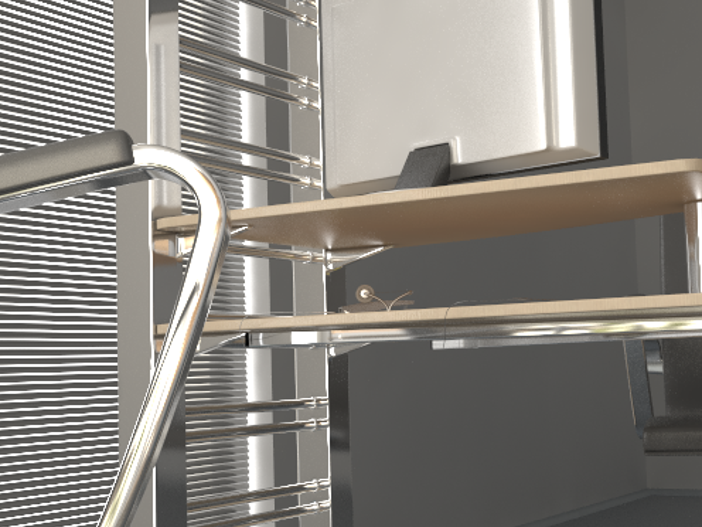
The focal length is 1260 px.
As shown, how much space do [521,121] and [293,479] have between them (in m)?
2.10

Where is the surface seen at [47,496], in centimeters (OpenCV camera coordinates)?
(-70, 54, 293)

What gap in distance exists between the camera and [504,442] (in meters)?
4.82

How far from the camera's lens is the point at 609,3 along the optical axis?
6.15 meters

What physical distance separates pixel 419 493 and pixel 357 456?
42cm

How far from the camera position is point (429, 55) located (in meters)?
1.87

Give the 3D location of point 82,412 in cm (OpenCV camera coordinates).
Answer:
(-64, 36, 304)

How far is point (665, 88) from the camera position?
6.20m

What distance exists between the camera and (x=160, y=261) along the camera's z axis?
1914 mm

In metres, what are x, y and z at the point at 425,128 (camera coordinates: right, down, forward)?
(0.11, -0.20, 1.87)

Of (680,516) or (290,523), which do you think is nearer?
(290,523)

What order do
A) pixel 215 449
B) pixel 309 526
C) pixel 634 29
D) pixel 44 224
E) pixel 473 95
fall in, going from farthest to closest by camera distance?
pixel 634 29 > pixel 215 449 > pixel 44 224 > pixel 309 526 > pixel 473 95

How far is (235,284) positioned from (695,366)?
1393 mm

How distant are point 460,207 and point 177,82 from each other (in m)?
0.53

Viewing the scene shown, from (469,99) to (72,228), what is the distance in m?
1.51

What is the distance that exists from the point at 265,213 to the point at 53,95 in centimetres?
142

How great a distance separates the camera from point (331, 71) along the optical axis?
80.2 inches

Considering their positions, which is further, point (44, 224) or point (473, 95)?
point (44, 224)

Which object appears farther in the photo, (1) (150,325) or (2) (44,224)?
(2) (44,224)

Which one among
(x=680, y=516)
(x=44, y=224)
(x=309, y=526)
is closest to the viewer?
(x=309, y=526)

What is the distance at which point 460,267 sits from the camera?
182 inches

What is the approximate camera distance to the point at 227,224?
68 cm

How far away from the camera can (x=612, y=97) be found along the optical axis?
609cm
